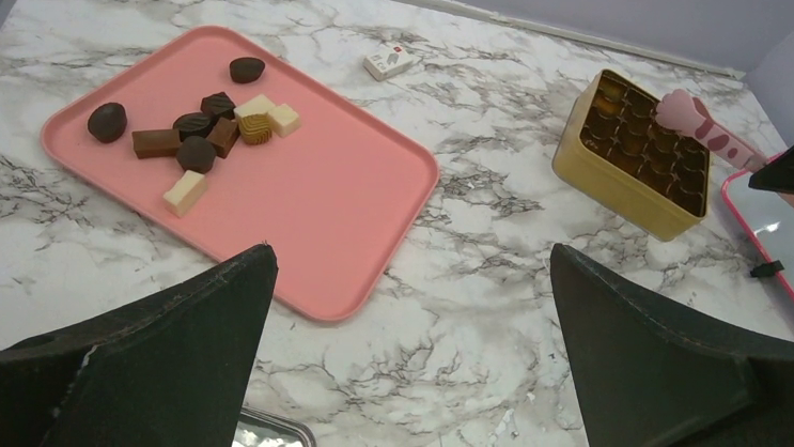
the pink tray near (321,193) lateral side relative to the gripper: Left
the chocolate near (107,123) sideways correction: Left 269 mm
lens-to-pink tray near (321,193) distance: 445 mm
